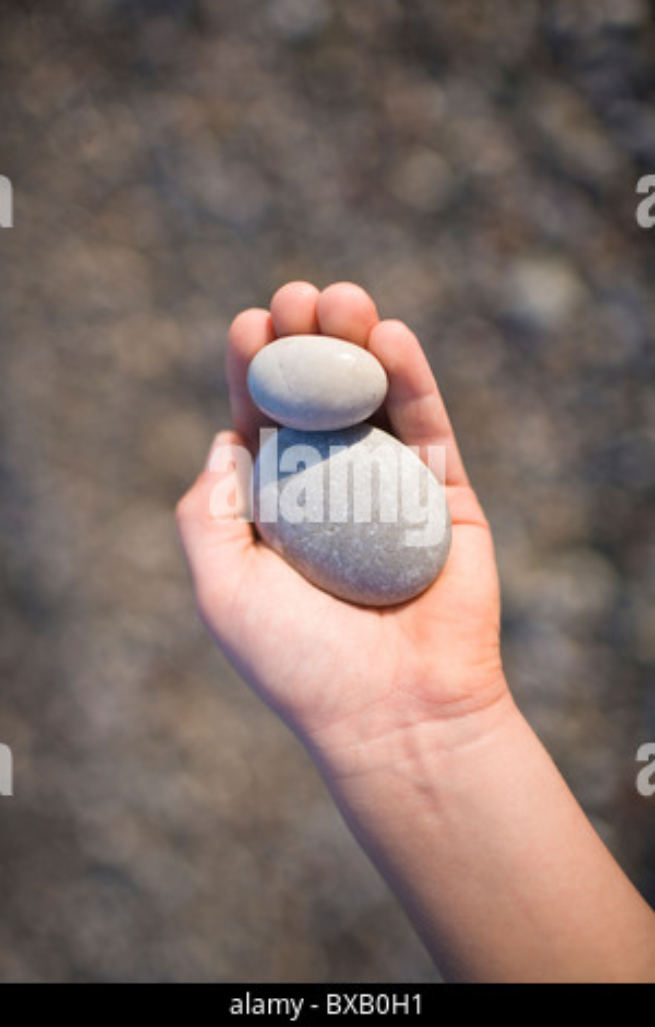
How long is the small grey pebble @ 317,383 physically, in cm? Around 3.7 cm.
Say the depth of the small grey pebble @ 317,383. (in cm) Around 24.2 cm.
